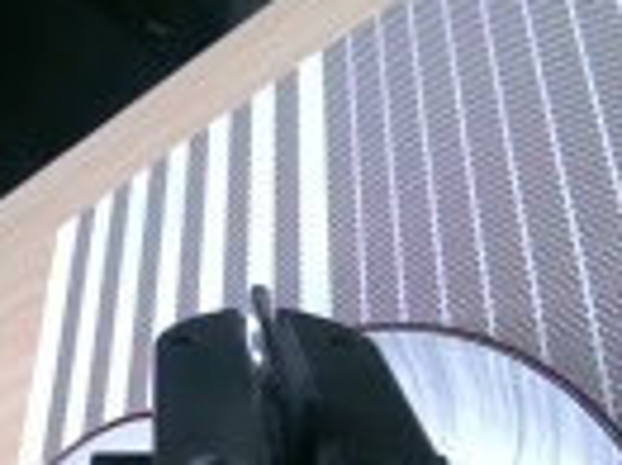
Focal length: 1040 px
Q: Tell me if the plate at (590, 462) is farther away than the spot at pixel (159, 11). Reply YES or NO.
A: NO
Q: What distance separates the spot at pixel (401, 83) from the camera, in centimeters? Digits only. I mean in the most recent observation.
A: 35.0
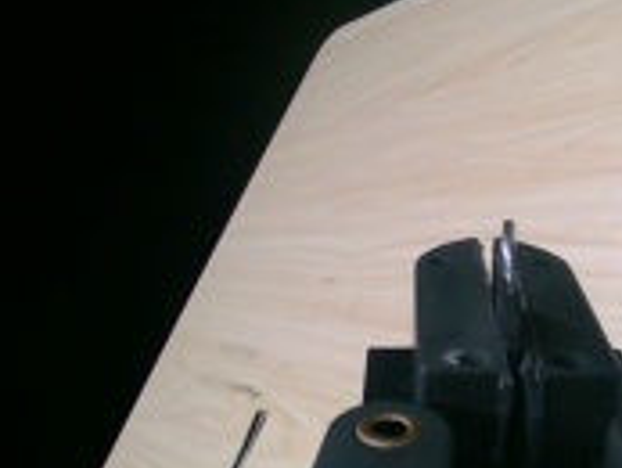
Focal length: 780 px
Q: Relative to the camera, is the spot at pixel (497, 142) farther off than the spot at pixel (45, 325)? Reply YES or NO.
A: NO
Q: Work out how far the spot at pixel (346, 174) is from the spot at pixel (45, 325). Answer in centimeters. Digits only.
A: 81.3
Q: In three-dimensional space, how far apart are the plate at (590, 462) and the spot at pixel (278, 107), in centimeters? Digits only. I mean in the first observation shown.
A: 21.6
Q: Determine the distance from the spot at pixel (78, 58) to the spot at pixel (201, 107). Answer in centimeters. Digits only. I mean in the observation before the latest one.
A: 132.3
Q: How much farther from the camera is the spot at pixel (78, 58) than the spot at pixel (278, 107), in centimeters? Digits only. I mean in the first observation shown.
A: 129.6
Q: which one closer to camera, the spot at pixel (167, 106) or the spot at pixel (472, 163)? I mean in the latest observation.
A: spot at pixel (472, 163)
